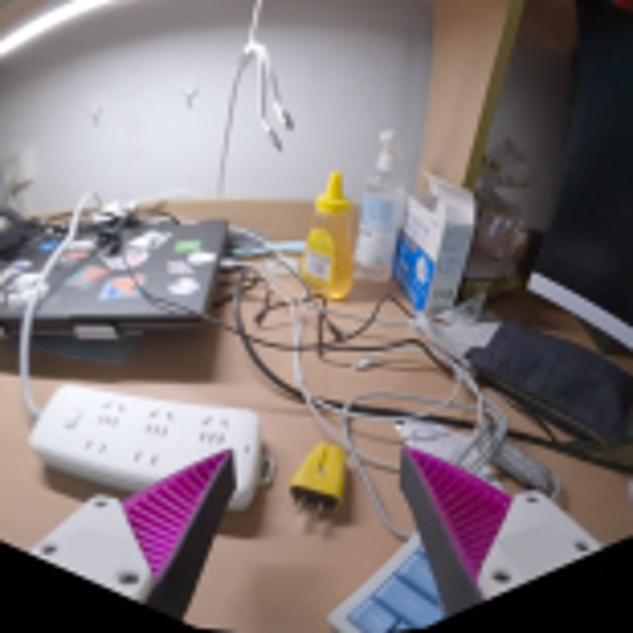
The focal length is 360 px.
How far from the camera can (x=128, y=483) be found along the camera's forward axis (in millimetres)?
192

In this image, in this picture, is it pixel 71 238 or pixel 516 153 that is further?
pixel 516 153

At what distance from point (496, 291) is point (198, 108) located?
615 millimetres

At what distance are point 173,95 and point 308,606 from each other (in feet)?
2.510

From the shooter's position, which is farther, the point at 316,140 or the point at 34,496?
the point at 316,140

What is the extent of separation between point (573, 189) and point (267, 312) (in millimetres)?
349

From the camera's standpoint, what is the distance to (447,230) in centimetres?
35.9

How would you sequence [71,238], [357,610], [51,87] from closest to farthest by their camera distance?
[357,610] < [71,238] < [51,87]

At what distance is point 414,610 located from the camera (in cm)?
13.3

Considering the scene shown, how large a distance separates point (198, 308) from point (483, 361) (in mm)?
275

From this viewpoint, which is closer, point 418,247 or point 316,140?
point 418,247

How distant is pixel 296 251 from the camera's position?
0.538 meters

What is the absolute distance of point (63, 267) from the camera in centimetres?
35.5

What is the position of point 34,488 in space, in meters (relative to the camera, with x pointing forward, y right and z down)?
(0.183, -0.218, 0.133)

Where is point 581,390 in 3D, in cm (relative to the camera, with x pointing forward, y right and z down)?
(25.9, 24.9, 6.8)

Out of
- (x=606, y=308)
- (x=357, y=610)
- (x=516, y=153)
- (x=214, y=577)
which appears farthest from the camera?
(x=516, y=153)

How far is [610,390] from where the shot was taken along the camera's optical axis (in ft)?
0.787

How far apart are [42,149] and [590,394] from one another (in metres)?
1.029

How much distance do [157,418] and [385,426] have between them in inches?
7.04

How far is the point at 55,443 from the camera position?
194mm

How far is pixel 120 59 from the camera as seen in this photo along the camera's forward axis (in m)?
0.482

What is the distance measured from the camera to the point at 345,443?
260 millimetres

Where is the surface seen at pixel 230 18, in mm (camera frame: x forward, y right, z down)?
(471, -157, -557)
